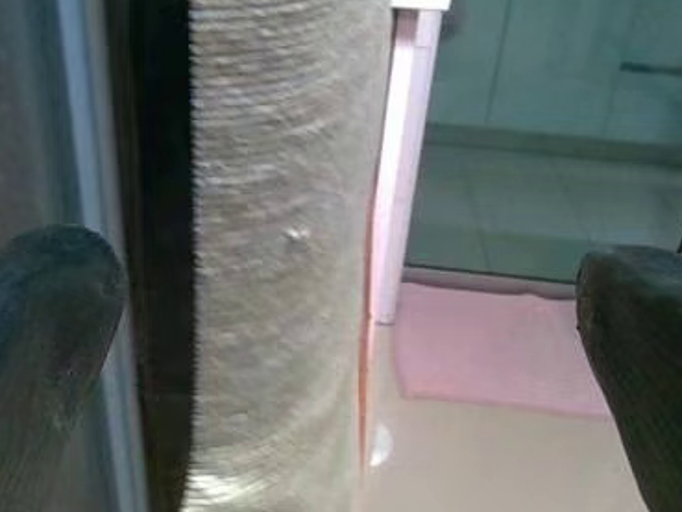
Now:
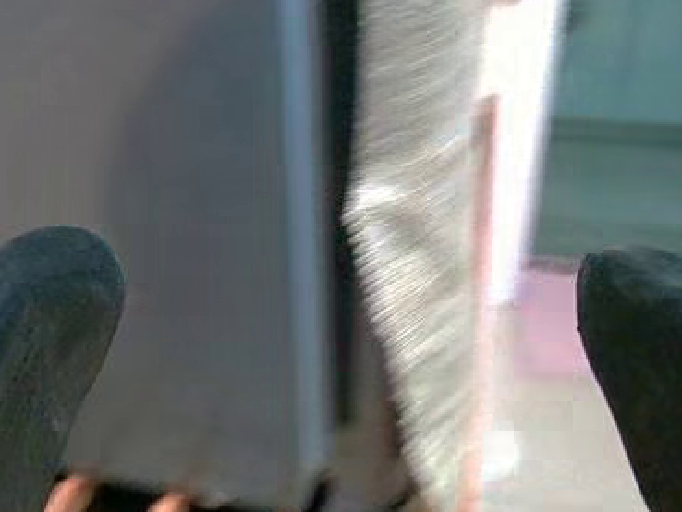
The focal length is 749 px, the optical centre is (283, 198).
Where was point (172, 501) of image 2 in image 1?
out of view
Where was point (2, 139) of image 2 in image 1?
out of view
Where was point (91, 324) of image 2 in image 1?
on the gripper
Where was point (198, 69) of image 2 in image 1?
out of view
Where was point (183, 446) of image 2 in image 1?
out of view
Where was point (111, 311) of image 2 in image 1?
on the gripper
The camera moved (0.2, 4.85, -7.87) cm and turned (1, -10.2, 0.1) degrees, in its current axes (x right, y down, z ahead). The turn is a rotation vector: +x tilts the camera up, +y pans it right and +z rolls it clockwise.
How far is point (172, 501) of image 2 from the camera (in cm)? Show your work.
In image 1: out of view, so can't triangulate
Depth by eye ≈ 30.2 cm
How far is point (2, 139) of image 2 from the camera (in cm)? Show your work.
In image 1: out of view, so can't triangulate
Depth by eye ≈ 23.2 cm
